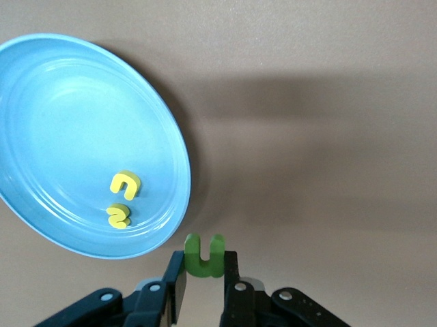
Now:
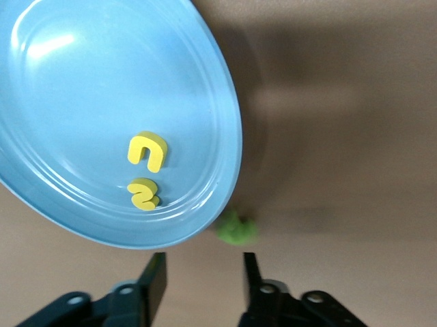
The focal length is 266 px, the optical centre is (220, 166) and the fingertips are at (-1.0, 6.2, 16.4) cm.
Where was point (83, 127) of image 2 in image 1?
[78, 163]
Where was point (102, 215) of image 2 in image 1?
[82, 231]
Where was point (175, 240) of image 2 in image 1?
[138, 252]
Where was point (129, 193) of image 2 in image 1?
[107, 214]
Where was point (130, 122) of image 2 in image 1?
[114, 162]
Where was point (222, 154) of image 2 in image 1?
[178, 191]
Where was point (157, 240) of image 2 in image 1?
[124, 252]
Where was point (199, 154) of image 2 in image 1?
[163, 189]
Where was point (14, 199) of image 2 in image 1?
[11, 214]
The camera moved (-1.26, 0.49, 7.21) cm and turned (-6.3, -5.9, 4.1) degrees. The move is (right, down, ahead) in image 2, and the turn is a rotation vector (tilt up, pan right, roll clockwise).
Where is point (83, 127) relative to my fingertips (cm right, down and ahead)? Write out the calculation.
Match in image 1: (78, 163)
Lens distortion: small
With the camera's turn undone = (78, 163) rotated by (6.3, 5.9, -4.1) degrees = (110, 143)
Shift in x = 110 − 83 = 27 px
Pixels from centre = 110 − 220 = -110 px
Depth = (focal length × move right − pixels from centre × move ahead) ÷ shift = (266 × (-1.26) − (-110) × 7.21) ÷ 27 = (-335.16 − (-793.1)) ÷ 27 = 457.94 ÷ 27 = 17.0 cm
Right of the camera ≈ -8.9 cm
Down from the camera ≈ -2.6 cm
From the fingertips = (right, down, depth) − fingertips = (-8.9, -2.6, 17.0) − (-1.0, 6.2, 16.4) = (-7.9, -8.8, 0.6) cm
Would closing now pinch that exact spot? no
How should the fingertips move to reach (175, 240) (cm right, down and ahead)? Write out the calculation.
Match in image 1: (138, 252)
Lens distortion: small, but there's too little parallax to triangulate reliably
Depth by eye ≈ 18.5 cm
Right of the camera = (x − centre x) × depth ÷ focal length = (175 − 220) × 18.5 ÷ 266 = -3.1 cm
Down from the camera = (y − centre y) × depth ÷ focal length = (240 − 166) × 18.5 ÷ 266 = 5.1 cm
From the fingertips = (right, down, depth) − fingertips = (-3.1, 5.1, 18.5) − (-1.0, 6.2, 16.4) = (-2.1, -1.1, 2.1) cm
Would closing now pinch that exact spot? no
